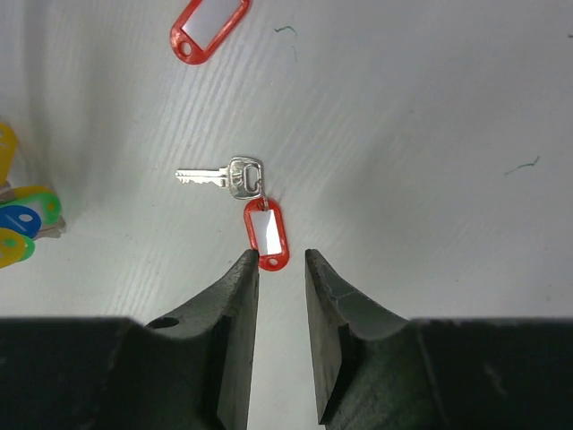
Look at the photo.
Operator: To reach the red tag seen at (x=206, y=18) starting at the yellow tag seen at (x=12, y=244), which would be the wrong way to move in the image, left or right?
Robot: left
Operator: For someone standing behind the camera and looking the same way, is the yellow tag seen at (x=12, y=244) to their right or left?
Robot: left
